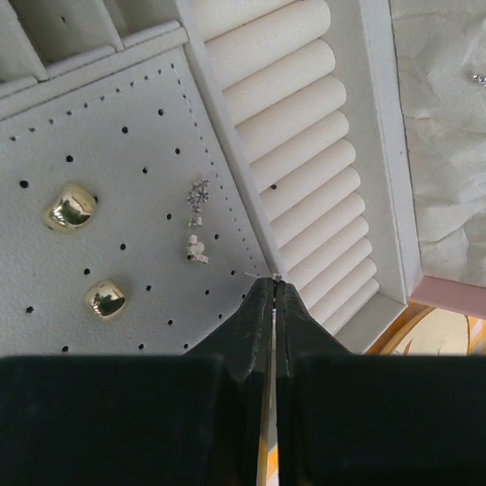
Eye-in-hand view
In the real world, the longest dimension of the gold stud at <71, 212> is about 1.2 cm.
